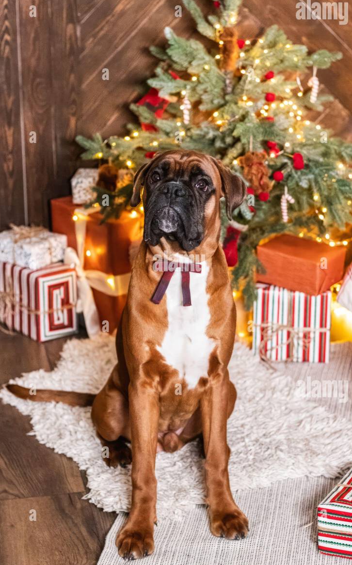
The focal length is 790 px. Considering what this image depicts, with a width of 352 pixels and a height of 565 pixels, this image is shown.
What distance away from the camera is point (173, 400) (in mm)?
2502

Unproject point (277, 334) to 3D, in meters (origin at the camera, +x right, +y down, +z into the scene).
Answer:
(0.48, 0.25, 3.74)

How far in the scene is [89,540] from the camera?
2.44 m

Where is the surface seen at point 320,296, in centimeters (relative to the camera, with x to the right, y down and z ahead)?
(67, 7, 364)

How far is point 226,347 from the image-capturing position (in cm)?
247

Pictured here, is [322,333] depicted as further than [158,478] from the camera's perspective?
Yes

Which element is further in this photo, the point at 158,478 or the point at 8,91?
the point at 8,91

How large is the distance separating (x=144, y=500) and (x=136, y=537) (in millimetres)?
113

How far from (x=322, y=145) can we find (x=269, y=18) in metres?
0.91

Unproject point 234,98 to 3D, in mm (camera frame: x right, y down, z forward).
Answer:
(274, -865, 3693)

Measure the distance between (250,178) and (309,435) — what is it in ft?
3.75

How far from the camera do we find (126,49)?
4.37 meters

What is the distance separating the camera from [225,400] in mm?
2503

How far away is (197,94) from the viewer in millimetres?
3836

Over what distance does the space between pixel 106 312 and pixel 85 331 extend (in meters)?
0.20

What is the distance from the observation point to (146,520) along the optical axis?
2366mm

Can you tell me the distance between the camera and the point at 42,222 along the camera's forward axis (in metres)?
4.53

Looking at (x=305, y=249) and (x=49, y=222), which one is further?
(x=49, y=222)

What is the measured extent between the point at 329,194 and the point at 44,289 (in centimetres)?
150

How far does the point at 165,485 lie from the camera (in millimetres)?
2696

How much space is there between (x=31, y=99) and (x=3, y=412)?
6.11ft

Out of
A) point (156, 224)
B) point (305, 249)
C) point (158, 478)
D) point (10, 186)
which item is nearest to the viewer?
point (156, 224)

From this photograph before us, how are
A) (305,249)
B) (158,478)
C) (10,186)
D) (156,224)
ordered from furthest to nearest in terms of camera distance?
(10,186), (305,249), (158,478), (156,224)
